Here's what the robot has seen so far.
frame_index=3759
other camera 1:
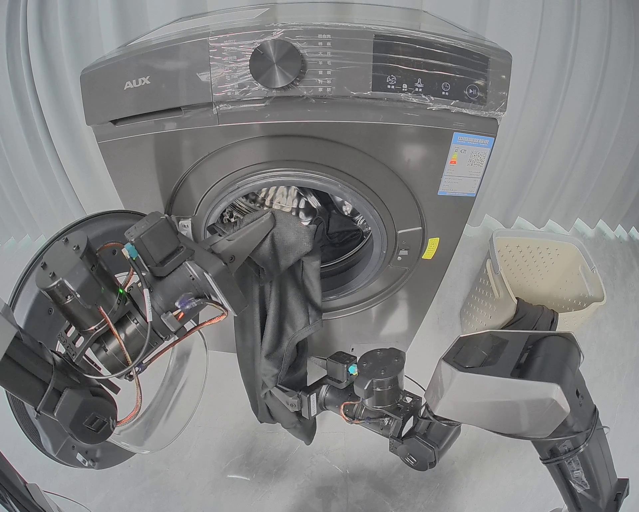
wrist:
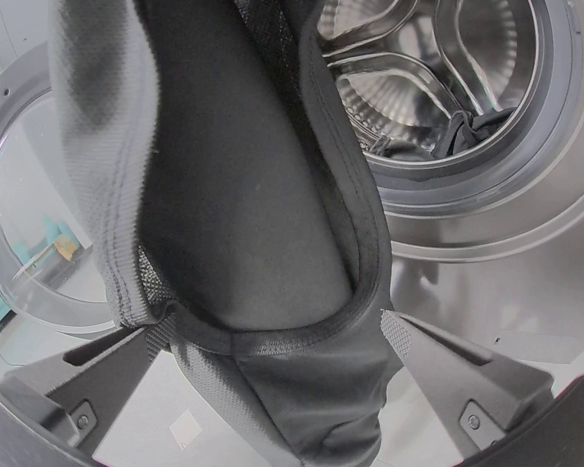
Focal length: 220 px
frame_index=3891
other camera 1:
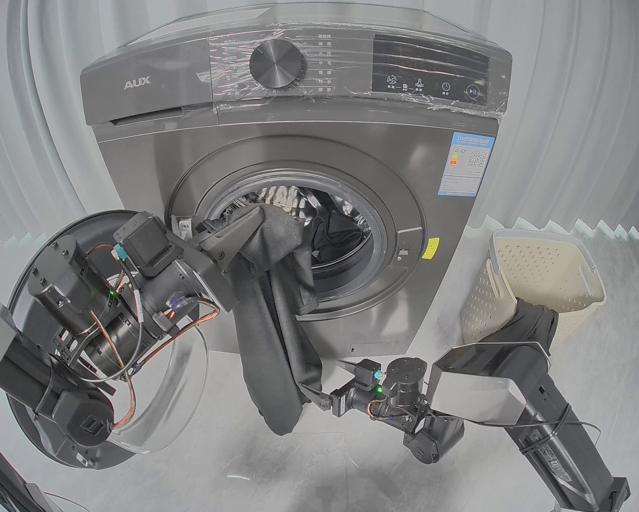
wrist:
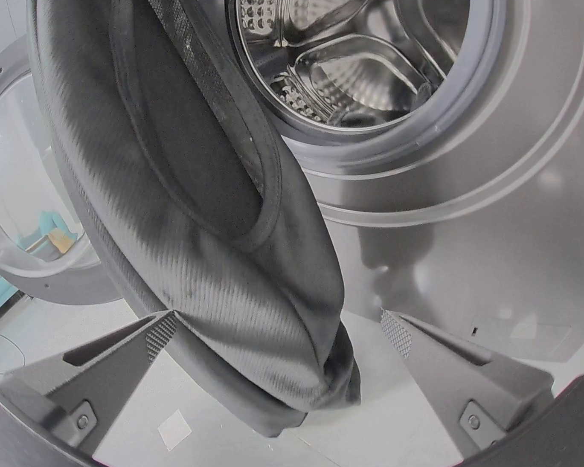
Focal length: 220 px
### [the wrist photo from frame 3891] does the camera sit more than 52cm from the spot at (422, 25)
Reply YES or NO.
NO.

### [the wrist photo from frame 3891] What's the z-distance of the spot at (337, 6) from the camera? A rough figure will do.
About 30cm.

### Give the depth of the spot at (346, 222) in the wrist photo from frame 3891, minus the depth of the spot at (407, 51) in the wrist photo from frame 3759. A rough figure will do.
-5cm.

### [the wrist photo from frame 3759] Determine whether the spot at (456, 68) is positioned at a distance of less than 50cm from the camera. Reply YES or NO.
YES.

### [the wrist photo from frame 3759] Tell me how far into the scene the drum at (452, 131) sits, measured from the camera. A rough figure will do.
About 29cm.

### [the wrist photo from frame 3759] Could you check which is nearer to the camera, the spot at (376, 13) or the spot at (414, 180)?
The spot at (414, 180).

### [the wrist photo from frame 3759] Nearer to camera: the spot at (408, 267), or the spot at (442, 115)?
The spot at (408, 267).

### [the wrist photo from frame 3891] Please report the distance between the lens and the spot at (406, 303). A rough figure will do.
About 29cm.

